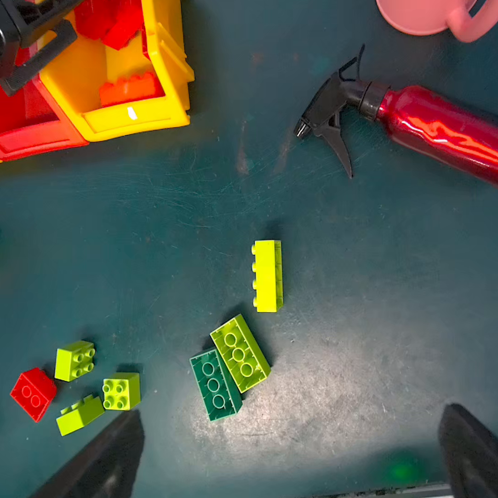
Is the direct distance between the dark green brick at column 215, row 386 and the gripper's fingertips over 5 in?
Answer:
Yes
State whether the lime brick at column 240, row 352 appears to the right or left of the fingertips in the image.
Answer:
Left
